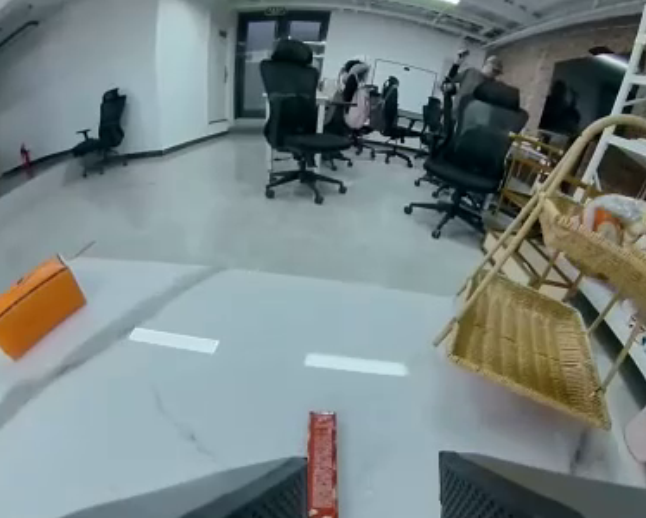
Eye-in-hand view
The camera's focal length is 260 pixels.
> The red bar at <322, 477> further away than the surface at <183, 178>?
no
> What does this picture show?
A robot gripper's view over a white marbled tabletop with a thin red packet, an orange box and a tiered wicker basket stand, with black office chairs in the room behind.
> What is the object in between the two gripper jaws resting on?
The white marbled tabletop
